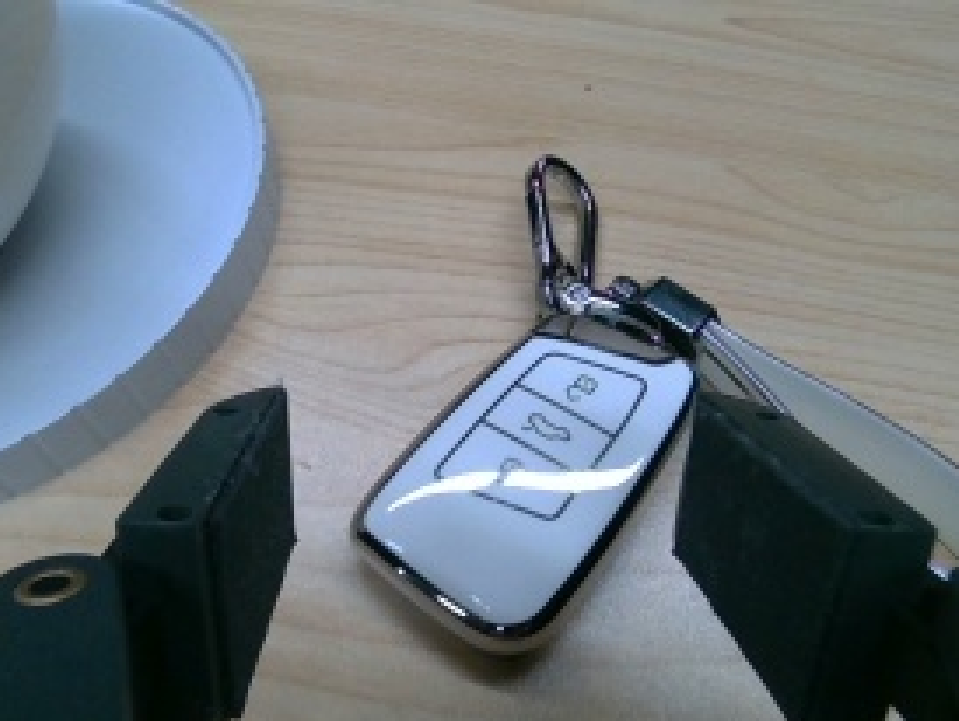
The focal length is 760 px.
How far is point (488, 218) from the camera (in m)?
0.19
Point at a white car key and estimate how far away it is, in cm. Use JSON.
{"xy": [495, 509], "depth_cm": 13.1}
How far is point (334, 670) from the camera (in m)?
0.14
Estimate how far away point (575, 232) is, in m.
0.18
